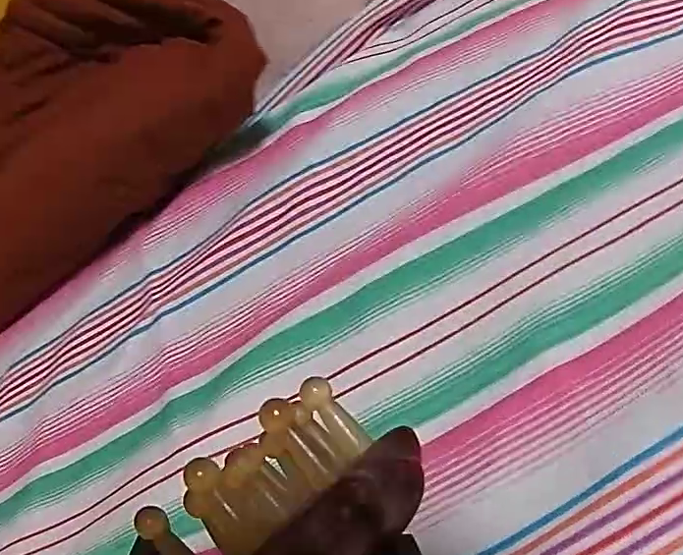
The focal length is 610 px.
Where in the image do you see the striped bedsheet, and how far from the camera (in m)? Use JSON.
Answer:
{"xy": [630, 253], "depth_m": 0.189}

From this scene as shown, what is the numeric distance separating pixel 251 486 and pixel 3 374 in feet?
0.79

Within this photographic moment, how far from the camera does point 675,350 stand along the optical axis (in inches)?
6.47

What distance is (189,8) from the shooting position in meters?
0.28

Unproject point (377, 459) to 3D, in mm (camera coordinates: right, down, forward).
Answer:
(7, 32, 103)

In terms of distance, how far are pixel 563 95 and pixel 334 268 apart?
12.6cm

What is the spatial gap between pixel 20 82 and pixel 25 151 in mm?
181

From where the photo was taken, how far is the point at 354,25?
0.35 meters

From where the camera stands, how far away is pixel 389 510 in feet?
0.33

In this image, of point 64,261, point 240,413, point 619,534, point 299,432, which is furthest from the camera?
point 64,261

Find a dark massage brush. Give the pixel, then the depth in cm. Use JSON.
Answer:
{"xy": [316, 528], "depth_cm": 9.5}

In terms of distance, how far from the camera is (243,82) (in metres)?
0.26

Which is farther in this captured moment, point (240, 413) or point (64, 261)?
point (64, 261)

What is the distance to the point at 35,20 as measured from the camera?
38.6 cm

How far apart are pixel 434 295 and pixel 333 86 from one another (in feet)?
0.49

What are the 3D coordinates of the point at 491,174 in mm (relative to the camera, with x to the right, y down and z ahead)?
(60, -42, 233)

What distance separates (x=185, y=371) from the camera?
233 mm

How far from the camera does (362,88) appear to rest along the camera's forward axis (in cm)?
29.9

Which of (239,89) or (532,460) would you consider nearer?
(532,460)
